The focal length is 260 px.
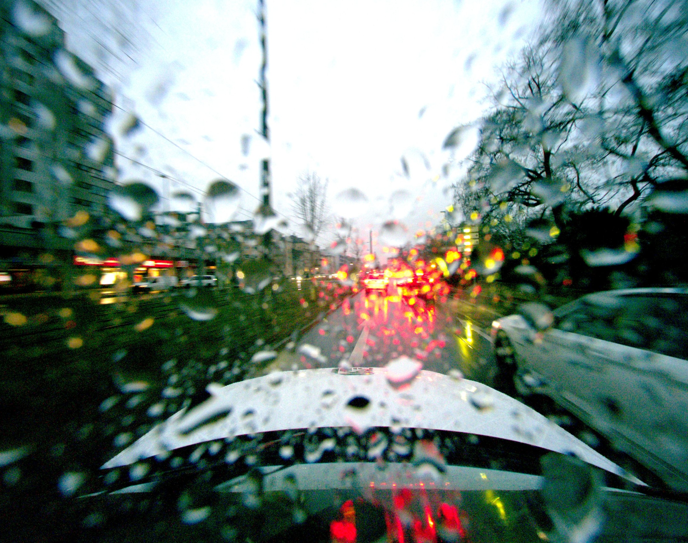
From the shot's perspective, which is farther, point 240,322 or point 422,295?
point 422,295

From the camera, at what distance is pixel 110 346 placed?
5373 millimetres

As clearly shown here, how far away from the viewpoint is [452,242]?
76.5 feet

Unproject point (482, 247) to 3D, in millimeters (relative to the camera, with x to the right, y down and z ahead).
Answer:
(11667, -1911, 22486)

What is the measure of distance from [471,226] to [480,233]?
904mm

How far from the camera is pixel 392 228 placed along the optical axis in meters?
68.3

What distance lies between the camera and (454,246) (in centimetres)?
2329

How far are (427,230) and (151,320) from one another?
842 inches

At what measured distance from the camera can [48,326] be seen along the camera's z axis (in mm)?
7681

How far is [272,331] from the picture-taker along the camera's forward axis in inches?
244

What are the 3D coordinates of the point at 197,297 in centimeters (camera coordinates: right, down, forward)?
(-1033, 185, 1754)

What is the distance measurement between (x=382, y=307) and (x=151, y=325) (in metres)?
14.1

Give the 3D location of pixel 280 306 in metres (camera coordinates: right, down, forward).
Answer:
(-2.90, 1.56, 10.98)

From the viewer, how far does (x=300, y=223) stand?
13.4 m

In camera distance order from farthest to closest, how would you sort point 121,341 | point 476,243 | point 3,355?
point 476,243 → point 121,341 → point 3,355

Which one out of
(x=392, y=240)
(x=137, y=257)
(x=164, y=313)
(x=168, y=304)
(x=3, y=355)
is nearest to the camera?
(x=3, y=355)

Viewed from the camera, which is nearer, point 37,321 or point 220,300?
point 37,321

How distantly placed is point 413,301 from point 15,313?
736 inches

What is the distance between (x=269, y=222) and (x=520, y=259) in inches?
610

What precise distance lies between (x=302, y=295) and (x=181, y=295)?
10.6m

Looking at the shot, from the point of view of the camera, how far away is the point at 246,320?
7763mm

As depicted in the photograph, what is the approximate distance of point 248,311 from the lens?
986cm

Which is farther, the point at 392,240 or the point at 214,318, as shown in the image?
the point at 392,240
